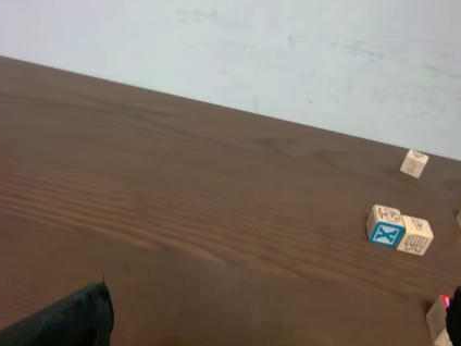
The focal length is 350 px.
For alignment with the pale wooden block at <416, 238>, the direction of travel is right.
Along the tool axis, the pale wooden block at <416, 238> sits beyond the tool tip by 23.6 cm.
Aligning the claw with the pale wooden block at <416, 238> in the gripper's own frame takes 14.3 cm to the right and 14.9 cm down.
